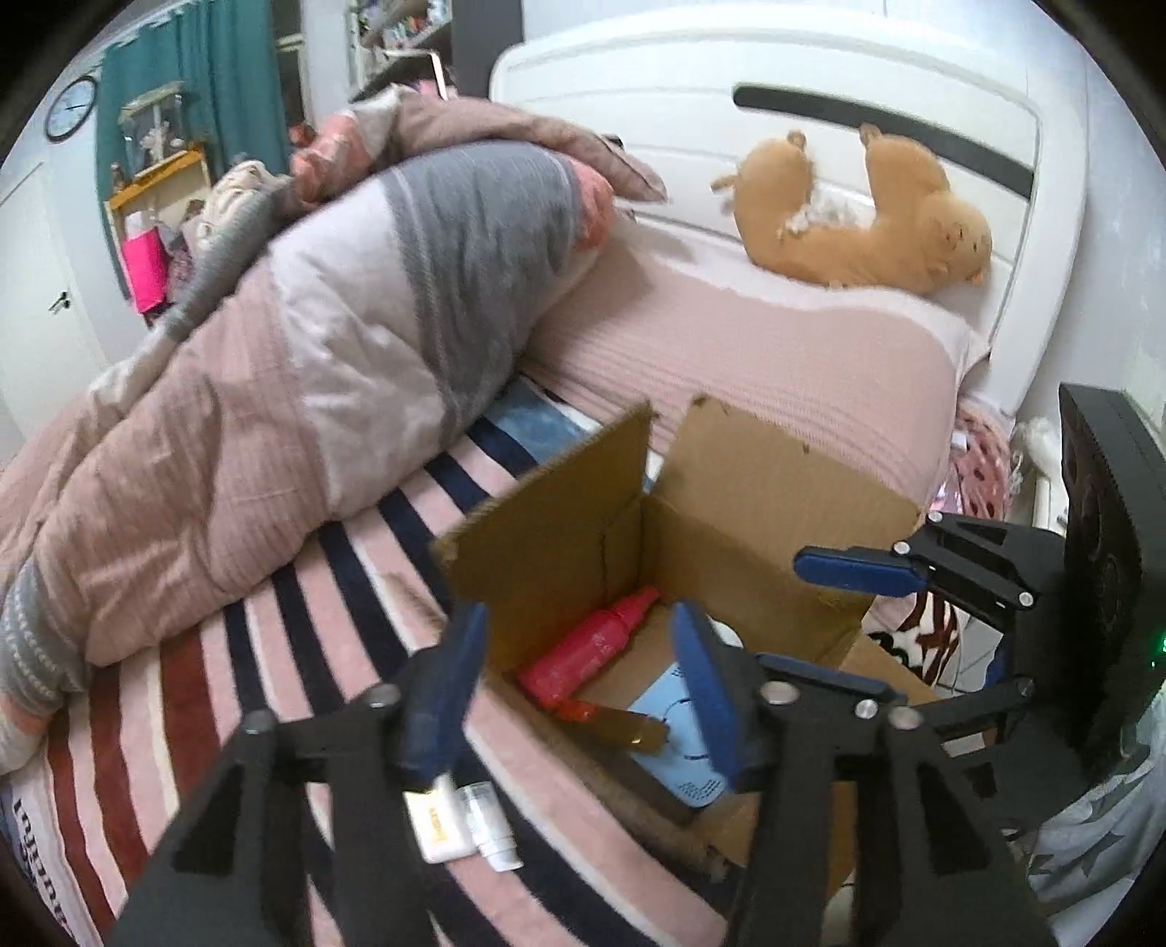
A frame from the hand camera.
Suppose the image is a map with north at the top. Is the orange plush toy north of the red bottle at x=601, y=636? yes
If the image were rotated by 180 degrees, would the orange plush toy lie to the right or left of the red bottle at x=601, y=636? left
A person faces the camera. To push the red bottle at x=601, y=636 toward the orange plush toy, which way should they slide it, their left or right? left
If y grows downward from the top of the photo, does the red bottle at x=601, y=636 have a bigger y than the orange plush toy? yes
